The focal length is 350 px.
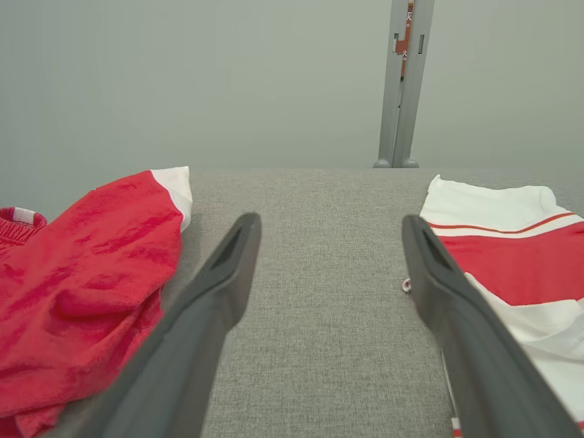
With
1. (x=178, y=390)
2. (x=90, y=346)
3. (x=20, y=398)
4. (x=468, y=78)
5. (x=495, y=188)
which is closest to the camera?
(x=178, y=390)

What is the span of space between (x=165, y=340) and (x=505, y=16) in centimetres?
78.9

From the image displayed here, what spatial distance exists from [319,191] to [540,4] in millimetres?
604

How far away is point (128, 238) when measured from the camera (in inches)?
10.35

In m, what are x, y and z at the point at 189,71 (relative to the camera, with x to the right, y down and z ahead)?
(-0.201, -0.290, 0.677)

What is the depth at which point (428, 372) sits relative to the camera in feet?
0.662

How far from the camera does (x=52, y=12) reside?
0.625m

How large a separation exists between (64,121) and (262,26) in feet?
1.519

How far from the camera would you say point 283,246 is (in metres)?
0.305

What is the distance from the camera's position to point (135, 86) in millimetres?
696

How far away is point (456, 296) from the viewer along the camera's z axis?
0.239ft

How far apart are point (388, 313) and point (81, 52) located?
0.741m

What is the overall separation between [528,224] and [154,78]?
0.688 metres

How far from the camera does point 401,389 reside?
0.642ft

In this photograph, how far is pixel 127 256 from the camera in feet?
0.813

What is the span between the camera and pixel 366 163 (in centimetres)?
77.4

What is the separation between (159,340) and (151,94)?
739 millimetres

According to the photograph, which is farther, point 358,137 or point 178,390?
point 358,137

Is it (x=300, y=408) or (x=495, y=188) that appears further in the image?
(x=495, y=188)

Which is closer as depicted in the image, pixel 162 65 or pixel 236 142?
pixel 162 65

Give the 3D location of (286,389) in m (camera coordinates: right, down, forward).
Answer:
(-0.003, 0.100, 0.202)

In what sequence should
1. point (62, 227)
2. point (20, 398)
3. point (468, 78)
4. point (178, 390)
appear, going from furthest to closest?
1. point (468, 78)
2. point (62, 227)
3. point (20, 398)
4. point (178, 390)

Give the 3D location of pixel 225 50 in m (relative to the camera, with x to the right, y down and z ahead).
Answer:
(-0.126, -0.324, 0.652)
